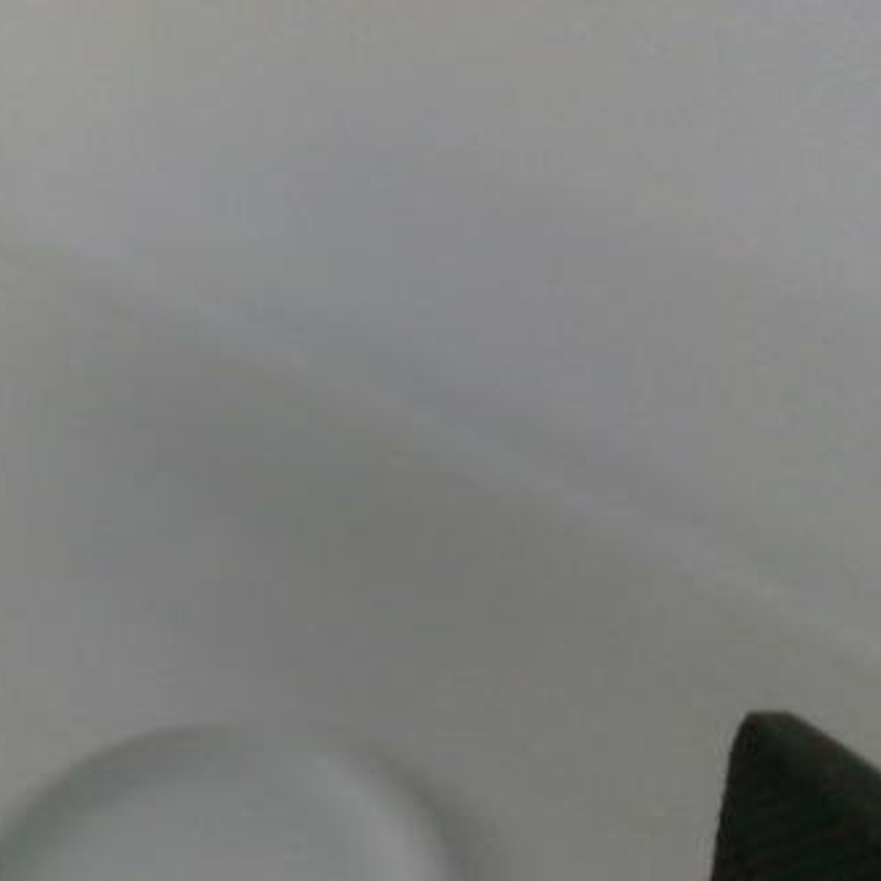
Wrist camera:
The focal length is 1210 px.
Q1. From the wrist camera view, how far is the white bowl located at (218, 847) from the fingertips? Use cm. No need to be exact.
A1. 41

